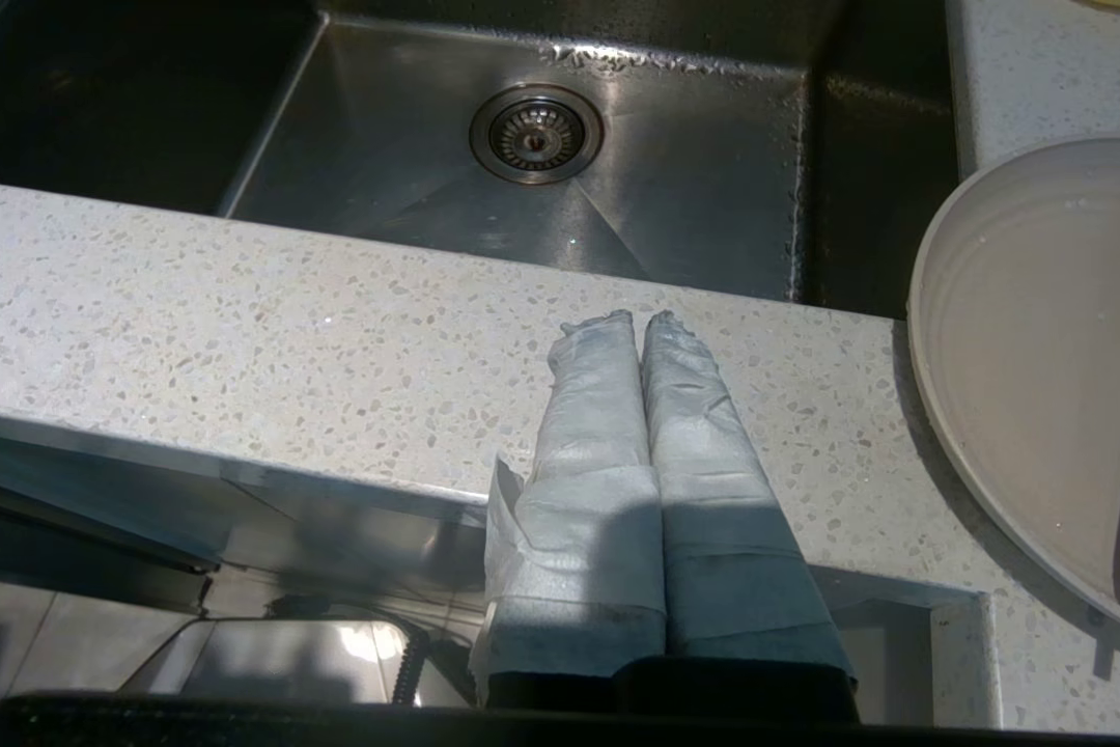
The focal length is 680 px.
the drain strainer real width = 117 millimeters
